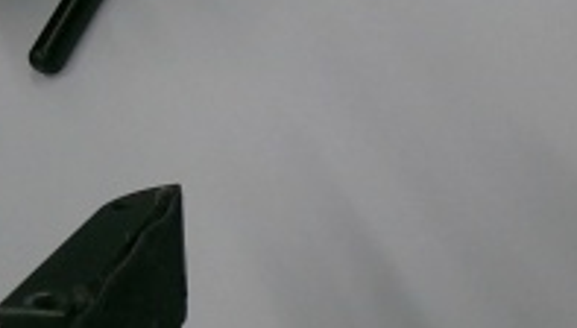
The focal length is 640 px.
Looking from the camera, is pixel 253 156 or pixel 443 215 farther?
pixel 253 156

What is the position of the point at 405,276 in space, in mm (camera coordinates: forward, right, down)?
(193, 36, 35)

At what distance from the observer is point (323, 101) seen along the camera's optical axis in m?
0.233

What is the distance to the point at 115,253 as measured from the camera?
7.8 centimetres

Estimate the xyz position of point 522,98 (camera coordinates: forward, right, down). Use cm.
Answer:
(21.8, 8.3, -2.3)

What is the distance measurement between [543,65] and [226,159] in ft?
0.389

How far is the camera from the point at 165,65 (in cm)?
25.5

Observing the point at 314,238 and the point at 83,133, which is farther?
the point at 83,133

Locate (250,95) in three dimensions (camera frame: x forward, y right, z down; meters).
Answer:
(0.239, -0.014, -0.025)

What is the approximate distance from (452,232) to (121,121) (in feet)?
0.421

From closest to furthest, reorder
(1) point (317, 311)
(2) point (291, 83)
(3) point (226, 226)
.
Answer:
(1) point (317, 311) < (3) point (226, 226) < (2) point (291, 83)

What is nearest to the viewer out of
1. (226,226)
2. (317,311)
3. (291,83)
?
(317,311)

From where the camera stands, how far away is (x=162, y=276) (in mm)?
88

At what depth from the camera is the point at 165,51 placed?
0.847ft

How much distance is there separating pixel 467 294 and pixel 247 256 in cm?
7.0

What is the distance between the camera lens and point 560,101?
8.47 inches

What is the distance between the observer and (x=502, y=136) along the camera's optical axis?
21.2cm

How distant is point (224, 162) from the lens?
22.6cm

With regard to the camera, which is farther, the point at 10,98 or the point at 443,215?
the point at 10,98

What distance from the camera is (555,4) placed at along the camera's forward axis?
0.778ft

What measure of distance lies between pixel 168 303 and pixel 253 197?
0.417 ft

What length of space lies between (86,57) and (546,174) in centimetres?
18.2

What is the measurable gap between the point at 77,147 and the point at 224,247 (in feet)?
0.238
